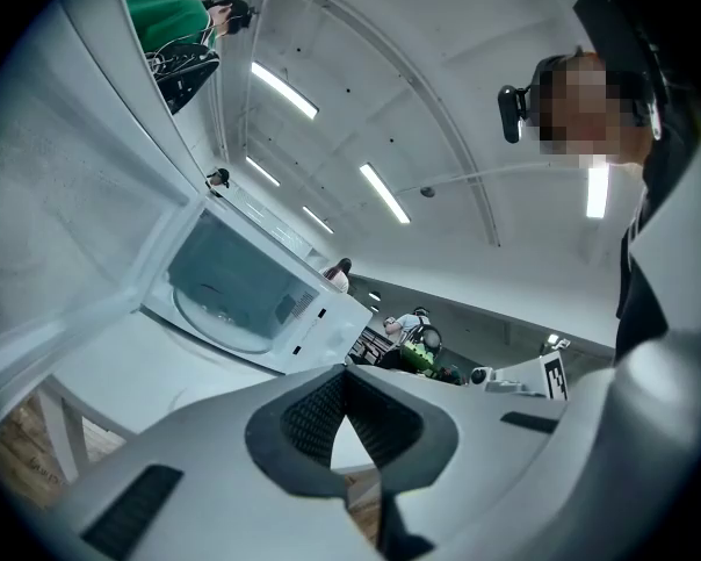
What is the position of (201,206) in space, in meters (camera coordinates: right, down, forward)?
(-0.239, -0.119, 0.214)

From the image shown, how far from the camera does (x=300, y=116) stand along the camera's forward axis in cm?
270.4

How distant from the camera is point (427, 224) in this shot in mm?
3587

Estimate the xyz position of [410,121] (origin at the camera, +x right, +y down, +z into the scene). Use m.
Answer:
(0.892, -2.301, 1.934)

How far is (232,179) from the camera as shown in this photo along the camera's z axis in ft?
14.111

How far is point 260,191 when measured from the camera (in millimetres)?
4766

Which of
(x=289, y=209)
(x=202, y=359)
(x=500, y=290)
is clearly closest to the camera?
(x=202, y=359)

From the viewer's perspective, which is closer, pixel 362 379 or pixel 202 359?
pixel 362 379

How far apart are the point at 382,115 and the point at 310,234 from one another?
4.089 m

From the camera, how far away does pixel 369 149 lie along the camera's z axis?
109.60 inches

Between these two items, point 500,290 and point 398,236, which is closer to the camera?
point 500,290

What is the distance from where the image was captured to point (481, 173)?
1.762 metres

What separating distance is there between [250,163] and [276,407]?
6576 millimetres

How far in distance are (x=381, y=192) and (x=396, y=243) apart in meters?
2.029

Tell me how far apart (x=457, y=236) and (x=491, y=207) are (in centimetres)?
117.4

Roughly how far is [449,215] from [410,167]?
1165mm

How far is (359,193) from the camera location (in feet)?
13.351

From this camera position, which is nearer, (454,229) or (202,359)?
(202,359)

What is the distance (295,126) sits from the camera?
2.986 m

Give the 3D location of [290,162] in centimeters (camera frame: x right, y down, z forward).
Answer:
(-172.2, -346.5, 433.0)

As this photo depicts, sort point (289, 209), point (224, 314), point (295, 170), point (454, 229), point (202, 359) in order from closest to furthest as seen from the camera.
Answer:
point (202, 359) < point (224, 314) < point (454, 229) < point (295, 170) < point (289, 209)

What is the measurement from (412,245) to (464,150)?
2485 millimetres

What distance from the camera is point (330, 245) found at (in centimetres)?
570.9
